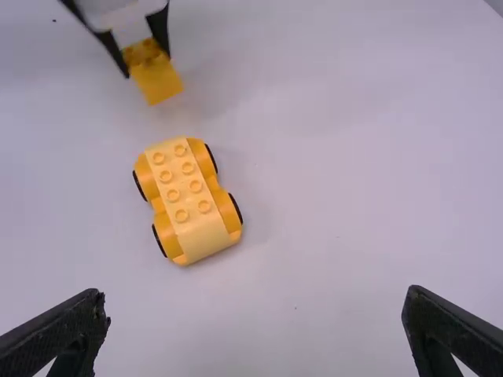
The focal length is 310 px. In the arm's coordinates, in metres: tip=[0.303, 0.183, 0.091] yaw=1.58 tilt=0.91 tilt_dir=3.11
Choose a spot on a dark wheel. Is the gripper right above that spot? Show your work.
Dark wheel: pixel (135, 177)
Spot straight below the gripper: (247, 326)
Gap right in the image ~ -0.082 m
Gap up in the image ~ 0.099 m
Image right, in the arm's axes = (cos(yaw), sin(yaw)) = (cos(1.58), sin(1.58)) = (-0.009, 1.000)
Image up, in the arm's axes = (-sin(yaw), cos(yaw)) = (-1.000, -0.009)
Move = gap right * image right + gap up * image up = -0.082 * (-0.009, 1.000) + 0.099 * (-1.000, -0.009) = (-0.098, -0.083) m
Target = tip + move = (0.303, 0.183) + (-0.098, -0.083) = (0.205, 0.100) m
Distance to move = sqrt((-0.098)**2 + (-0.083)**2) = 0.128 m
Lined up (within 0.02 m)? 0.128 >= 0.02, so no
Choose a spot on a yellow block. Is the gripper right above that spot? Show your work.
Yellow block: pixel (152, 71)
Spot straight below the gripper: (247, 326)
Gap right in the image ~ -0.077 m
Gap up in the image ~ 0.186 m
Image right, in the arm's axes = (cos(yaw), sin(yaw)) = (cos(1.58), sin(1.58)) = (-0.009, 1.000)
Image up, in the arm's axes = (-sin(yaw), cos(yaw)) = (-1.000, -0.009)
Move = gap right * image right + gap up * image up = -0.077 * (-0.009, 1.000) + 0.186 * (-1.000, -0.009) = (-0.185, -0.079) m
Target = tip + move = (0.303, 0.183) + (-0.185, -0.079) = (0.118, 0.104) m
Distance to move = sqrt((-0.185)**2 + (-0.079)**2) = 0.201 m
Lined up (within 0.02 m)? 0.201 >= 0.02, so no
